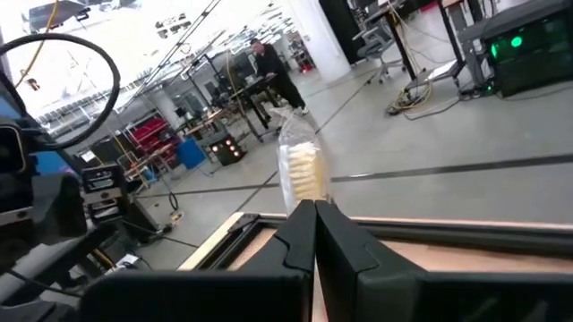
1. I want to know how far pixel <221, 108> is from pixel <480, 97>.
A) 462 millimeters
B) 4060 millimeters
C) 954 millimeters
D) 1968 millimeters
B)
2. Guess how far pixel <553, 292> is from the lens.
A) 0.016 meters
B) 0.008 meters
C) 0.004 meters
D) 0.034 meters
D)
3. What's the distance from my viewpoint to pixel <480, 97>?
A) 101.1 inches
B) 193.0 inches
A)
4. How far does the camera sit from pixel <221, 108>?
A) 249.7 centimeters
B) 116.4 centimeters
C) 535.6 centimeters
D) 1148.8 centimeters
C)
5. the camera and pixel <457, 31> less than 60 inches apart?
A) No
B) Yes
A)
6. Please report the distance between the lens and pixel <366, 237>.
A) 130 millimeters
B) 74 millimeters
B)
